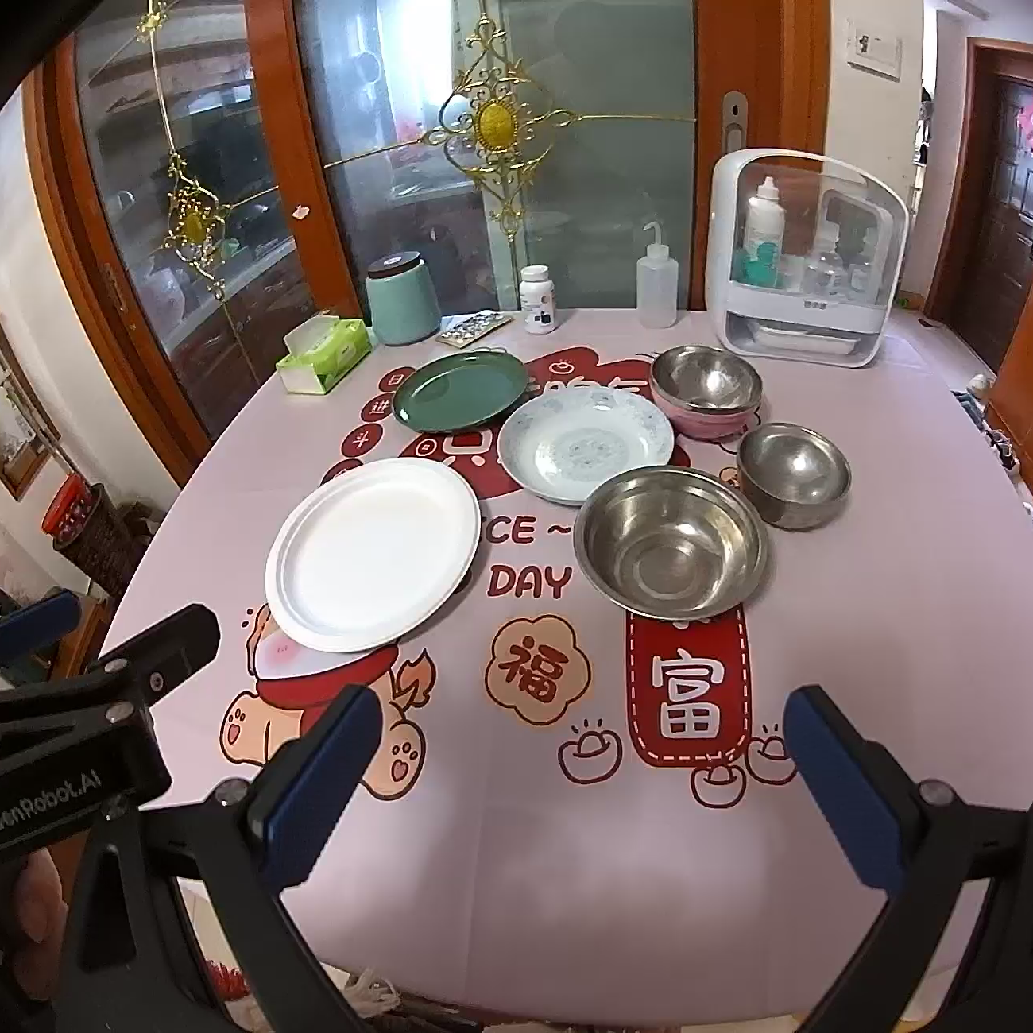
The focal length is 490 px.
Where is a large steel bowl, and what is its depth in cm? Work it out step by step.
Pixel: (667, 543)
Endpoints: (574, 543), (767, 543)
Apparent span = 767 - 574 = 193 px
Real span ≈ 15.2 cm
Distance = focal length · real span / apparent span = 490 · 15.2 / 193 = 38.6 cm
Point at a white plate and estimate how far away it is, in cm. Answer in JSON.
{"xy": [371, 554], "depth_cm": 43.8}
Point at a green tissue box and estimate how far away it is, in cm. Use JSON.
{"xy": [326, 346], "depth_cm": 62.1}
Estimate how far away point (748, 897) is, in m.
0.248
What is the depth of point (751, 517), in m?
0.380
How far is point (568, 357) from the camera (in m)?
0.633
